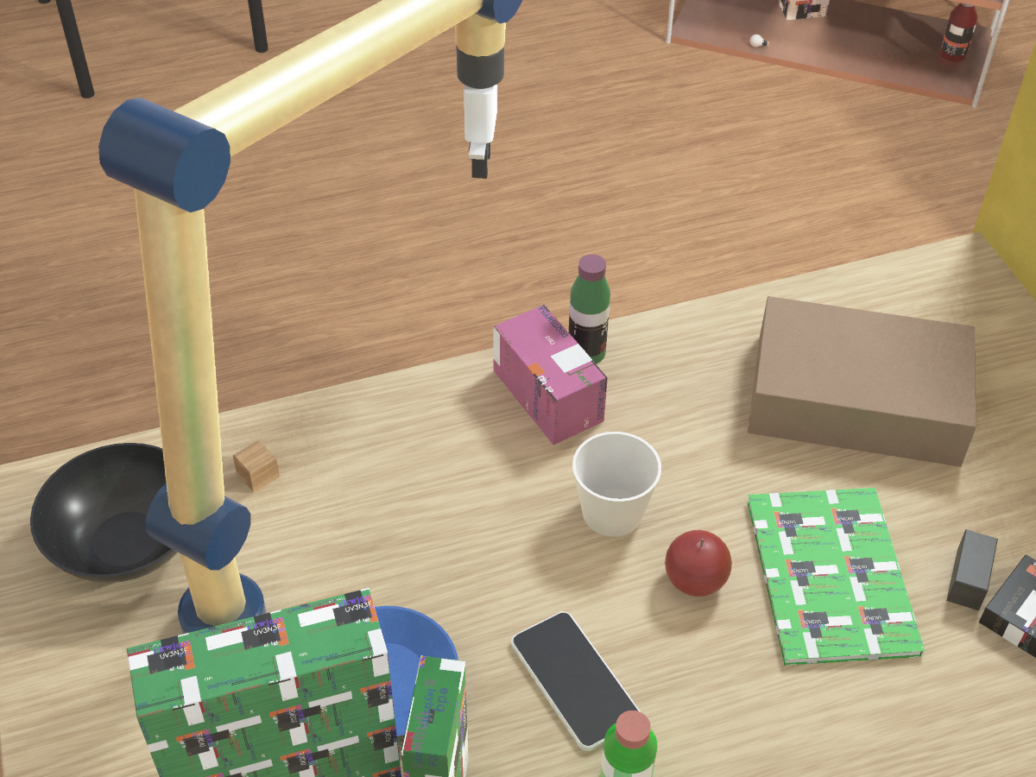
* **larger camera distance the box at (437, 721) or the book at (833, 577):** The book.
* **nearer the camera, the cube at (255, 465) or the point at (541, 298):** The cube at (255, 465).
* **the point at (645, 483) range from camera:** 4.9 ft.
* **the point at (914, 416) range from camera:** 5.0 ft.
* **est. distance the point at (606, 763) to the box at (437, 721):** 0.6 ft.
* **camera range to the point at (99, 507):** 5.0 ft.
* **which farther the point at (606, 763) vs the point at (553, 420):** The point at (553, 420).
